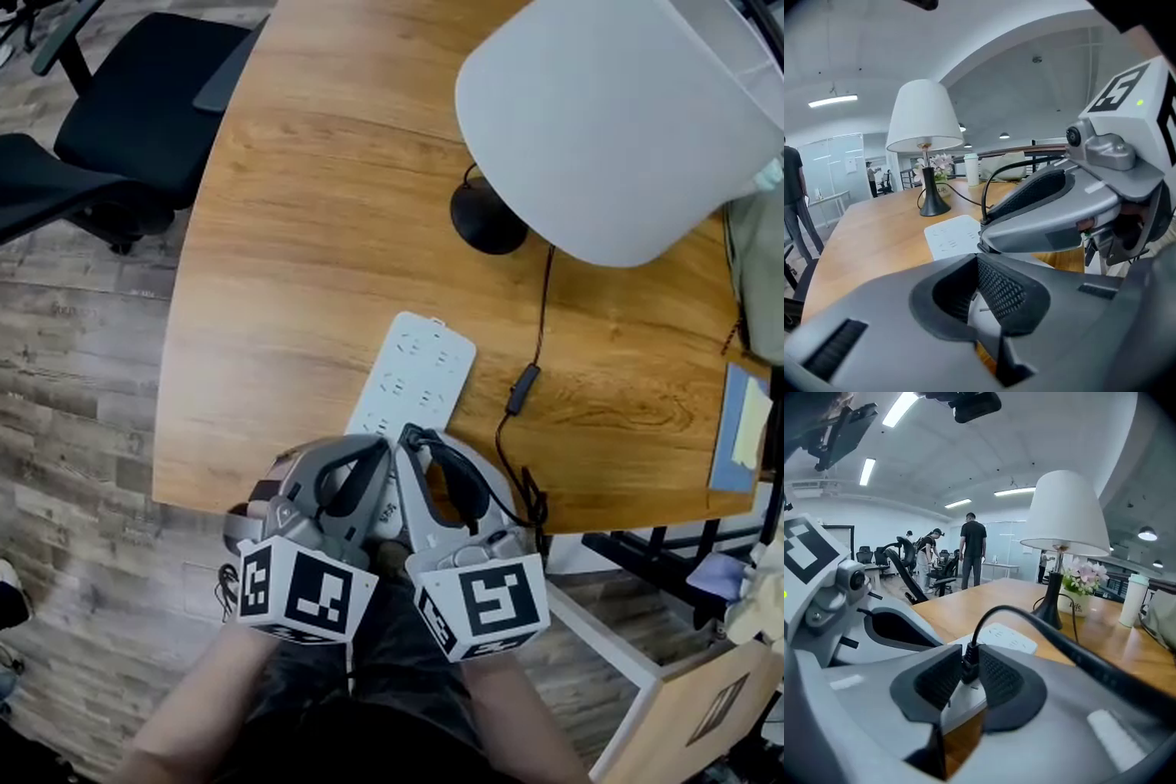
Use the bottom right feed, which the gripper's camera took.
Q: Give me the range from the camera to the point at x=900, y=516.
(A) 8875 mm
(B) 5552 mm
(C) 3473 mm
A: C
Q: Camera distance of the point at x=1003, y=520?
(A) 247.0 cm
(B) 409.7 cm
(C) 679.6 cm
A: B
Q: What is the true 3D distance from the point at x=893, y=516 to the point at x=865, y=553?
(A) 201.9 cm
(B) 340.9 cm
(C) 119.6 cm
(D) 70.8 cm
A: A
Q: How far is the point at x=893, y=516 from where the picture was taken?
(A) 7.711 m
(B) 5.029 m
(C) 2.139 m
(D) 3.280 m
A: D
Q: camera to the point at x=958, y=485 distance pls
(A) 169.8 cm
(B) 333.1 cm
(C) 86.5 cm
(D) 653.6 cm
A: B
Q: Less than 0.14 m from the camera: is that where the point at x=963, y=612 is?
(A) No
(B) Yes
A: A
